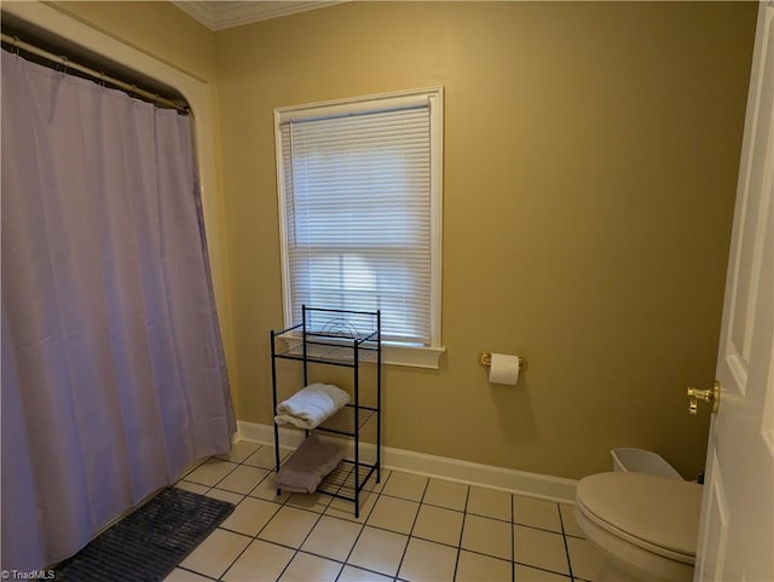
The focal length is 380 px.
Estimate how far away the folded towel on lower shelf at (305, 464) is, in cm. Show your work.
Edge pixels: (329, 440), (283, 492)
Real span ≈ 34.3 cm
Span in pixels = √((329 − 283)² + (492 − 440)²) = 69 px
Distance = focal length × real span / span in pixels = 380 × 34.3 / 69 = 188.9 cm
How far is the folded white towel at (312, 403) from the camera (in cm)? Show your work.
Edge pixels: (279, 424), (336, 386)
Real span ≈ 31.8 cm
Span in pixels = √((336 − 279)² + (424 − 386)²) = 69 px
Distance = focal length × real span / span in pixels = 380 × 31.8 / 69 = 175.1 cm
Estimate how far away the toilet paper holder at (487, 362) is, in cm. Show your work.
Edge pixels: (478, 359), (525, 363)
Real span ≈ 22.7 cm
Span in pixels = √((525 − 478)² + (363 − 359)²) = 47 px
Distance = focal length × real span / span in pixels = 380 × 22.7 / 47 = 183.5 cm
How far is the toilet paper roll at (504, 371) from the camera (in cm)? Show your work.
Edge pixels: (504, 354), (504, 385)
Real span ≈ 14.2 cm
Span in pixels = 385 − 354 = 31 px
Distance = focal length × real span / span in pixels = 380 × 14.2 / 31 = 174.1 cm
